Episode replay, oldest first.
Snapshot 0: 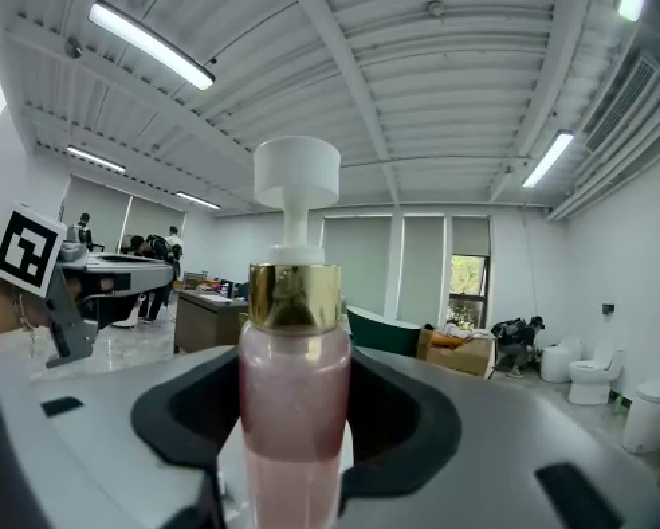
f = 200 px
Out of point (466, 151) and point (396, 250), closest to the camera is point (466, 151).
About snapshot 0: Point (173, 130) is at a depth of 200 cm.
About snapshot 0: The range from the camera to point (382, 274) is 394 cm.
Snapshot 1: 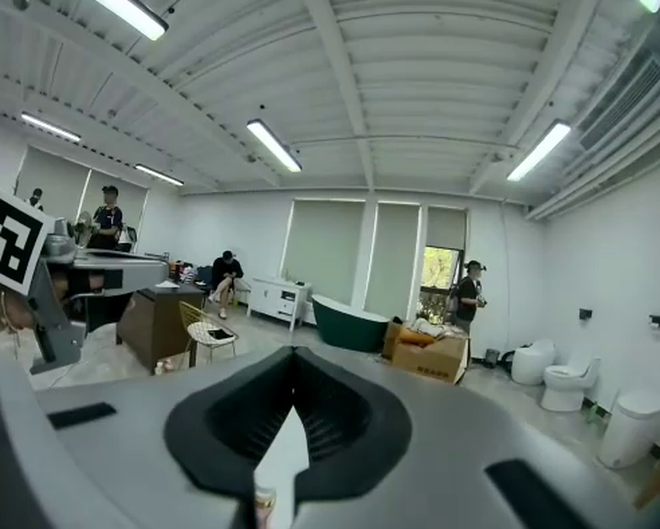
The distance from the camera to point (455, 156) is 237 cm.
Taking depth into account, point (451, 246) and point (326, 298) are 236 cm apart.
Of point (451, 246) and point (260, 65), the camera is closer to point (260, 65).
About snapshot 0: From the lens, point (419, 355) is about 287 cm away.
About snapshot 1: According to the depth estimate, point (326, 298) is 361 cm from the camera.
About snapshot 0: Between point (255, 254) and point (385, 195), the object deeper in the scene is point (255, 254).
